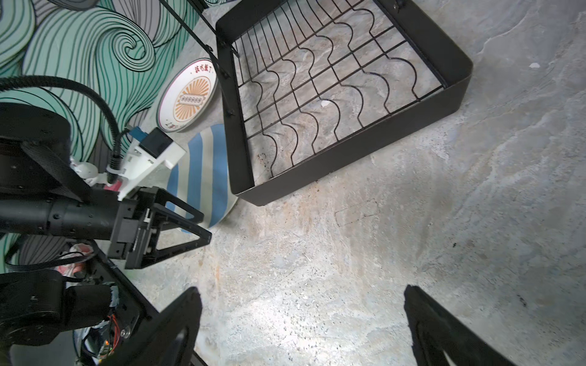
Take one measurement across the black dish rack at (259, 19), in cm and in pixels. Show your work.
True size ~ 28.9 cm
Edges: (224, 117), (428, 16)
Apparent size = sqrt((428 - 224)**2 + (117 - 16)**2) = 228 px
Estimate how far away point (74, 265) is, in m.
0.45
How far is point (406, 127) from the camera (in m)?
0.23
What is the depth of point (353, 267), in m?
0.24
